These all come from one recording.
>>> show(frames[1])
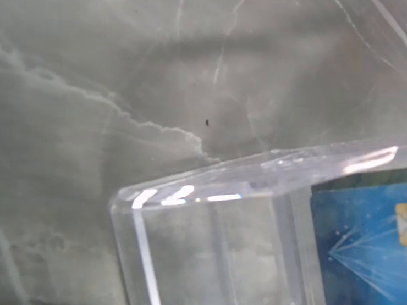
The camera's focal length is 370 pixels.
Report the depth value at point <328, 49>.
15 centimetres
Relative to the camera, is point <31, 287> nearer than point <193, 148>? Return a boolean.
true
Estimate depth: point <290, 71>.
14 centimetres
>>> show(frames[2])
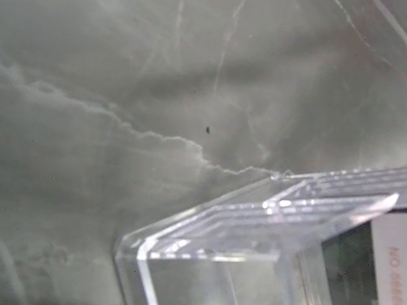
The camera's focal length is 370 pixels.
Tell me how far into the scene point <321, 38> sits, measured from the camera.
15 centimetres
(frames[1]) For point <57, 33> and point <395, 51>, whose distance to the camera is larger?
point <395, 51>
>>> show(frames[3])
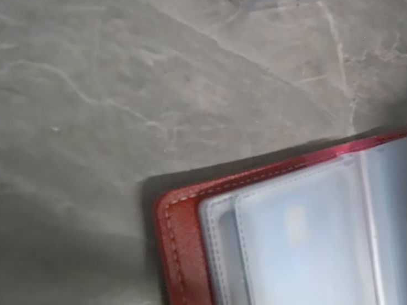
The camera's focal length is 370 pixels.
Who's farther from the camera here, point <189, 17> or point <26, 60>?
point <189, 17>
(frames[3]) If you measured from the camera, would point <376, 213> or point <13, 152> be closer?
point <13, 152>
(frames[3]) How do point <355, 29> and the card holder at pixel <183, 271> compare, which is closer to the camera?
the card holder at pixel <183, 271>
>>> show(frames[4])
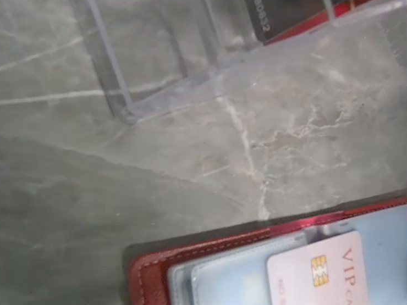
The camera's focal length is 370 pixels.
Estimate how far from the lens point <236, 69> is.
16 centimetres
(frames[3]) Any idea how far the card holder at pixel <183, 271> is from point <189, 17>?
7 centimetres
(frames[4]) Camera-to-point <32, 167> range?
13 centimetres
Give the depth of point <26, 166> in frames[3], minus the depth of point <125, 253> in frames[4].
-4 centimetres
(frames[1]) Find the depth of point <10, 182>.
9 centimetres
